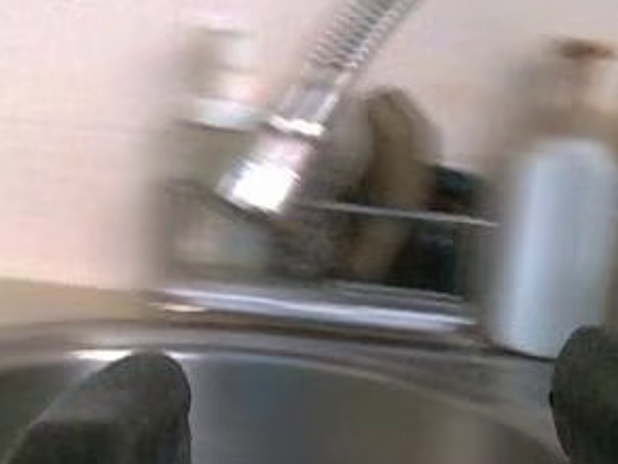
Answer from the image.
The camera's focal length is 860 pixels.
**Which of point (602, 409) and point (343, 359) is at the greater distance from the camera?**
point (343, 359)

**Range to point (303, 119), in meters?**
about 0.334 meters

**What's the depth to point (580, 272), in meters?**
about 0.519 meters

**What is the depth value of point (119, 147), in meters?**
about 0.589 meters

